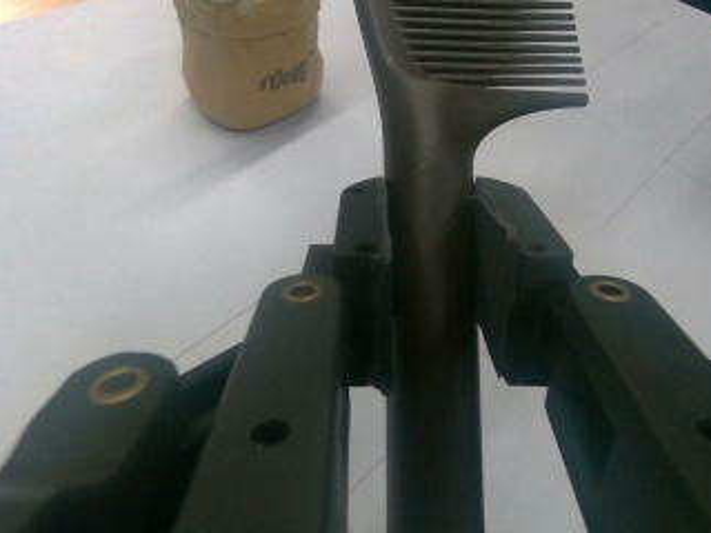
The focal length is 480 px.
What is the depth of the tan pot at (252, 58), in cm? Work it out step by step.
Physical size: about 7.9 cm
Edges: (183, 64), (321, 64)
Size in pixels = 321 - 183 = 138 px
Depth = focal length * physical size / size in pixels = 480 * 7.9 / 138 = 27.5 cm
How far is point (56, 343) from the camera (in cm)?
20.7
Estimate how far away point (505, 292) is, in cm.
8.6
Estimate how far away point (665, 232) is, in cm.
28.8
